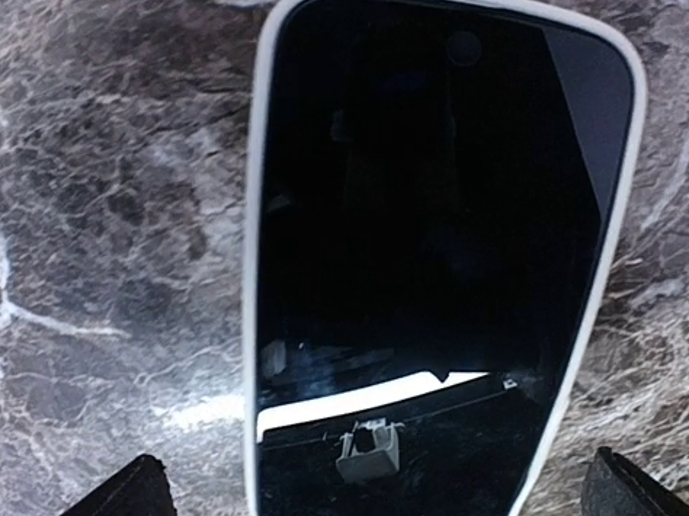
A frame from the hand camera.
Question: Tell me which of point (144,508) and point (494,487) sits nearer to the lens.
Answer: point (144,508)

Question: how far between point (144,508) and point (444,494)
(in millimetres) Digits only.
Answer: 82

Question: Can you tell how far point (524,151) is from the camera? (in millimetres) Digits only.
Answer: 94

Question: quick q: point (444,494) farther from cam than point (653,58)? Answer yes or no.
Answer: yes

Question: Is point (480,38) farther from the camera than point (361,377)? Answer yes or no.
Answer: no

Question: What's the distance to the phone seen at (435,223) from the camera position? (in millimetres) Digits only.
Answer: 102

Question: How far would I have to move to get from the phone seen at (435,223) to point (653,58) in a straight line? (in millimetres) Digits only.
Answer: 61

Question: In three-dimensional space, how far apart are point (524,151) and point (480,38)? (in millimetres) Digits only.
Answer: 24

